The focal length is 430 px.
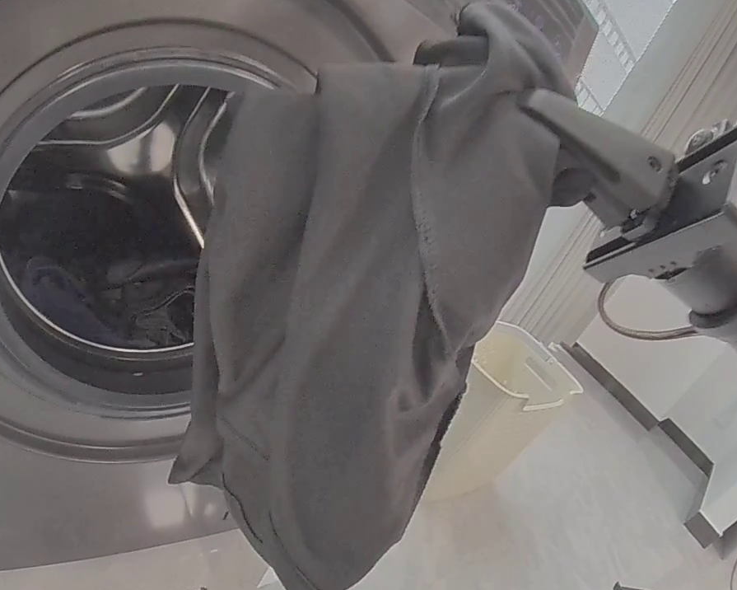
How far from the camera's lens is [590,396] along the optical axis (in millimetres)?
2031

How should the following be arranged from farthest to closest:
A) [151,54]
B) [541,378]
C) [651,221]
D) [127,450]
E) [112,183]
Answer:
[541,378] → [112,183] → [127,450] → [151,54] → [651,221]

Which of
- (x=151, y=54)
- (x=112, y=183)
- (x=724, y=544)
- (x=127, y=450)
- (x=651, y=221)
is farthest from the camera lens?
(x=724, y=544)

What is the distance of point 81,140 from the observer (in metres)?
0.466

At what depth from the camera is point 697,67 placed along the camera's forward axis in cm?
135.1

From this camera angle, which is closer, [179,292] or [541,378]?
[179,292]

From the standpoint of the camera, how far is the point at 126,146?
1.635 ft

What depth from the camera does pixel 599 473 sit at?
4.418ft

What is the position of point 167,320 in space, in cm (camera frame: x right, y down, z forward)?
(-22.6, 2.3, 46.1)

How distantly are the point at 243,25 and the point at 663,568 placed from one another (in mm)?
1641

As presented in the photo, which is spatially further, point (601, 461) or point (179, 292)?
point (601, 461)

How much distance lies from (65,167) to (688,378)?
2647 millimetres

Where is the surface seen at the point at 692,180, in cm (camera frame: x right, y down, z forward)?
(13.8, -5.6, 15.6)

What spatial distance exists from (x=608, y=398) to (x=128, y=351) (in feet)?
7.949

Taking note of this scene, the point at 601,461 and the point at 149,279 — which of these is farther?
the point at 601,461

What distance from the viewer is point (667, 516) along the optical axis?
51.77 inches

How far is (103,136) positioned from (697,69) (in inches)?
77.73

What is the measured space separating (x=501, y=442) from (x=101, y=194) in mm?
829

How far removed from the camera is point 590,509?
111.6cm

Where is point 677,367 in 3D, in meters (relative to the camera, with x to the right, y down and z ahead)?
(1.708, 0.339, 1.997)

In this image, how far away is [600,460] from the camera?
1.442 metres

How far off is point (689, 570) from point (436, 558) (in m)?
1.136

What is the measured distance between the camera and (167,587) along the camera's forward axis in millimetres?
481
